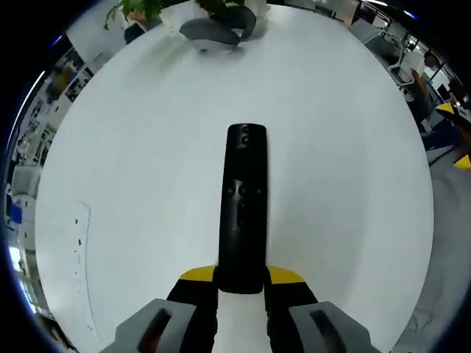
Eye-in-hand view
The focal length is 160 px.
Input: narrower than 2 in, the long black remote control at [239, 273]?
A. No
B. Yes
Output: B. Yes
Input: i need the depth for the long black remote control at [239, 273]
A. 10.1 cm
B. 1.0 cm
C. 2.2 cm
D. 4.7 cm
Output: A. 10.1 cm
